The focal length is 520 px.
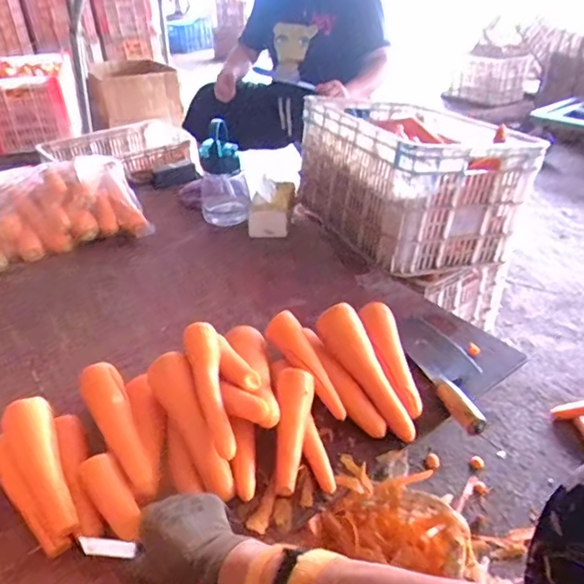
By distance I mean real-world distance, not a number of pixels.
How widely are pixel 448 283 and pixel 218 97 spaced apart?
0.98 metres

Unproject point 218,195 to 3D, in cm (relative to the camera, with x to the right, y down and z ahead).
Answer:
(-17.2, -22.5, 120.5)

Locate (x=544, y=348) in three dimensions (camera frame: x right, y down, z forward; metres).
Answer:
(0.627, 0.139, 1.280)

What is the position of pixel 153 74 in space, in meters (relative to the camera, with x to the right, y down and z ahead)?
(-0.619, -0.973, 2.303)

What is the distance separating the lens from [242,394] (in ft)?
2.02

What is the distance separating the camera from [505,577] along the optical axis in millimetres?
861

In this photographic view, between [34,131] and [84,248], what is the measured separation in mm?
1087

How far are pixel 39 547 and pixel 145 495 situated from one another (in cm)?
11.6

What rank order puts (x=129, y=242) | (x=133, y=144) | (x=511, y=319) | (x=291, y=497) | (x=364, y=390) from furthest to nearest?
(x=133, y=144), (x=511, y=319), (x=129, y=242), (x=364, y=390), (x=291, y=497)

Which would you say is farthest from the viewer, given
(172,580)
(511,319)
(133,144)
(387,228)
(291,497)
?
(133,144)

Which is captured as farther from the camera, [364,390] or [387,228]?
[387,228]

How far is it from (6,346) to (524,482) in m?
0.98

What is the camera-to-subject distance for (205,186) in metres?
1.20

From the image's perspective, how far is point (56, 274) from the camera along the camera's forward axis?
40.46 inches

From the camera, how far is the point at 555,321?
1344 millimetres

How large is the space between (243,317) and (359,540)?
0.42 m

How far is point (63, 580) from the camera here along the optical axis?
52.3cm

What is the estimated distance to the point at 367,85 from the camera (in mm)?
1617

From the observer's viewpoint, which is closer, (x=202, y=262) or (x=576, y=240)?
(x=202, y=262)

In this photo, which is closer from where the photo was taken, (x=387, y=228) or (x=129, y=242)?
(x=387, y=228)

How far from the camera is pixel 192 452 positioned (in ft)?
1.98

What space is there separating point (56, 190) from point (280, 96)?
2.847ft

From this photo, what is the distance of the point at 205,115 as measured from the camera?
66.16 inches
